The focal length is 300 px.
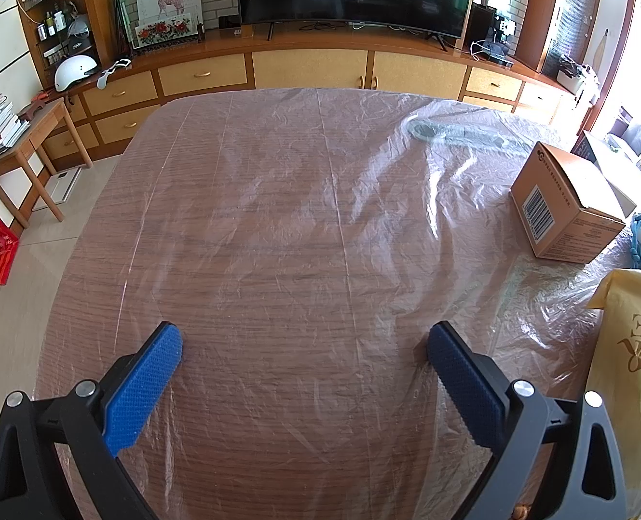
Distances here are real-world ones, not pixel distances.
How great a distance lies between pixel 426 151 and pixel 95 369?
0.737 ft

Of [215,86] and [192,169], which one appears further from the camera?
[215,86]

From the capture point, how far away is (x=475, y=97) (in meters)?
1.392

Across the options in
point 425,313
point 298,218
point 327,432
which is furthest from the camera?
point 298,218

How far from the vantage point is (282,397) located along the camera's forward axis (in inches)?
3.82

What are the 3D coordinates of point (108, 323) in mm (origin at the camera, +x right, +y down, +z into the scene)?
(-93, 29, 104)

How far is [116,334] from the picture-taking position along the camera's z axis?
0.102 meters

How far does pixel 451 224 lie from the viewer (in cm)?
14.8

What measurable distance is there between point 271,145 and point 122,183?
100 mm

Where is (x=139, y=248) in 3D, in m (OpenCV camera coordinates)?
(-0.089, -0.005, 0.127)

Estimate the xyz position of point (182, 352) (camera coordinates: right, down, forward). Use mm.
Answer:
(-53, 37, 103)

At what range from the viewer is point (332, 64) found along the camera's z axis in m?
1.196

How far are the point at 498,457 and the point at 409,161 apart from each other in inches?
6.64

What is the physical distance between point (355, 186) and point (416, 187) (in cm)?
3.7

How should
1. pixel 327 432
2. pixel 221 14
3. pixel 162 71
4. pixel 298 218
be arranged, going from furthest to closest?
pixel 221 14 > pixel 162 71 > pixel 298 218 > pixel 327 432

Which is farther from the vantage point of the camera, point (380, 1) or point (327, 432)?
point (380, 1)

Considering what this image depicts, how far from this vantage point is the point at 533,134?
0.735 ft

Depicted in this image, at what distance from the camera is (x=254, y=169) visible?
0.532ft

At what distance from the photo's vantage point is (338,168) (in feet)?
0.547

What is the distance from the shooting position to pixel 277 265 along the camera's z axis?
0.419 feet

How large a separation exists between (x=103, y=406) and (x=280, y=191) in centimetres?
12.9

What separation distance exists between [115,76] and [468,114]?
1.556 meters
